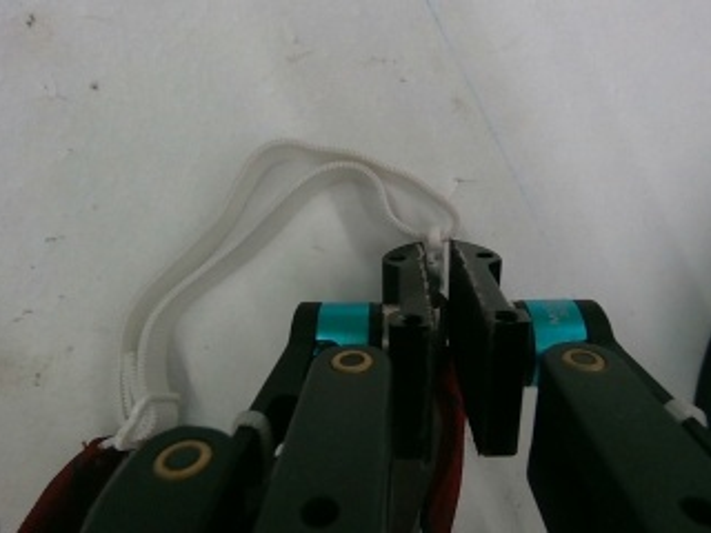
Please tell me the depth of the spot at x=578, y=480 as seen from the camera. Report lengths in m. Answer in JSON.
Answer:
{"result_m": 0.056}
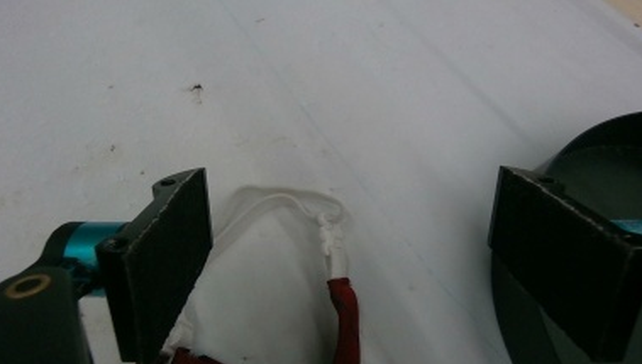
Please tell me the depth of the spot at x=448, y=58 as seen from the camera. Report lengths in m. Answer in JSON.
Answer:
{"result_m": 0.203}
